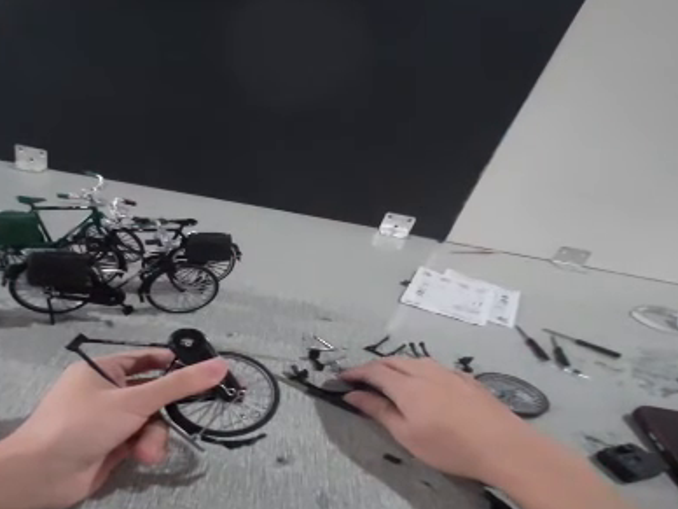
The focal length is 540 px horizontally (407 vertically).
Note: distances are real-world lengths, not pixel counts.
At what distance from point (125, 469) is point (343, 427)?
16.3cm

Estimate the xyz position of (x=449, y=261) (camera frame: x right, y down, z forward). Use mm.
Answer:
(151, 20, 824)

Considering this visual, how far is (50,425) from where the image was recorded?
223 millimetres

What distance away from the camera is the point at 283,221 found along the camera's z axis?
2.760 feet

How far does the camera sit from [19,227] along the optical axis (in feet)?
1.472

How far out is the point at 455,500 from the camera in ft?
1.071

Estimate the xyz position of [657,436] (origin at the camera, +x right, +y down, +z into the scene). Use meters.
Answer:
(0.261, 0.201, 0.464)

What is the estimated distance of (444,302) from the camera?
0.656 m

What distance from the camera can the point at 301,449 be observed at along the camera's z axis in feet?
1.111

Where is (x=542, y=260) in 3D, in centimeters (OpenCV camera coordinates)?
(31.1, 2.3, 93.4)

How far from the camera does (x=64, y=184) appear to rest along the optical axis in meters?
0.823

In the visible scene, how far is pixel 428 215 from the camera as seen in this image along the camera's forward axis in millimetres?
900

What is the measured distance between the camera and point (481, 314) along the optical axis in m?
0.653
